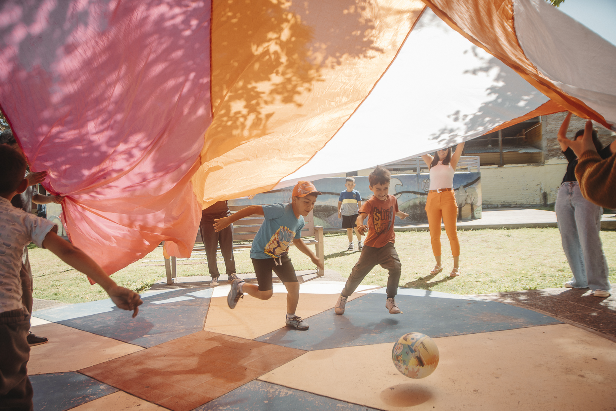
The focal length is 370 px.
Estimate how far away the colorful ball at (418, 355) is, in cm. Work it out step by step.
Edge pixels: (391, 355), (439, 355)
Real size ≈ 29.1 cm
Size in the image = 439 - 391 = 48 px
Depth = focal length × real size / size in the image = 370 × 29.1 / 48 = 224.3 cm
